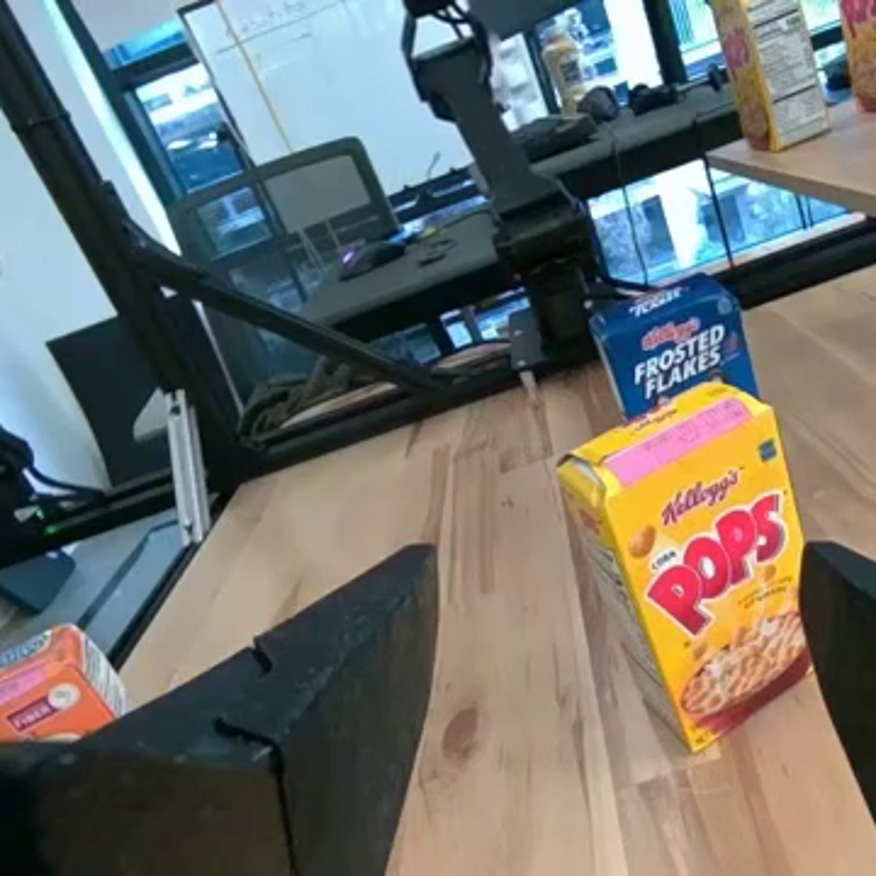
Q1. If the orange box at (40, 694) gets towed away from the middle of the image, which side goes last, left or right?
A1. Right.

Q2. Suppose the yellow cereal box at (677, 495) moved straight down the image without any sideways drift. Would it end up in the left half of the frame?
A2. No.

